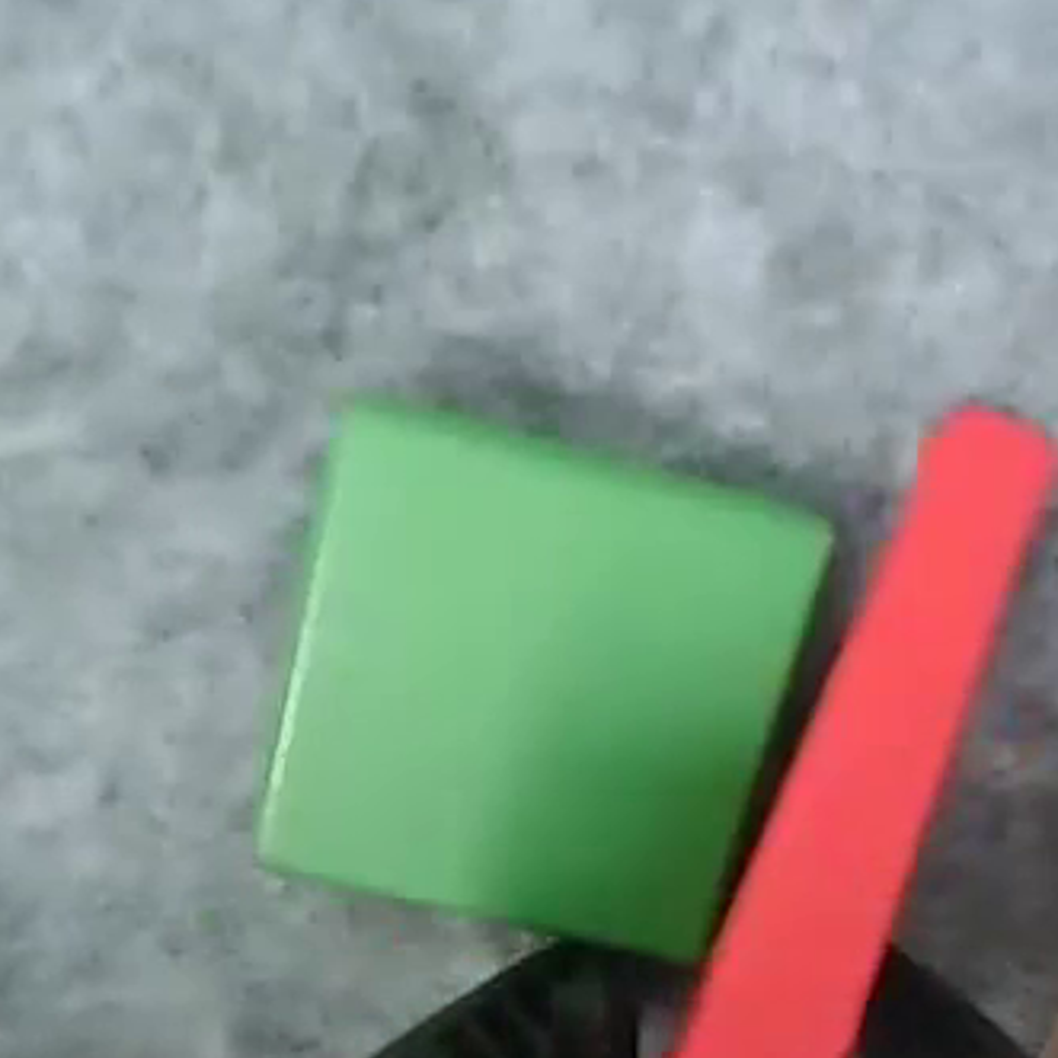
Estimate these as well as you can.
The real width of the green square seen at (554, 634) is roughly 33 millimeters.
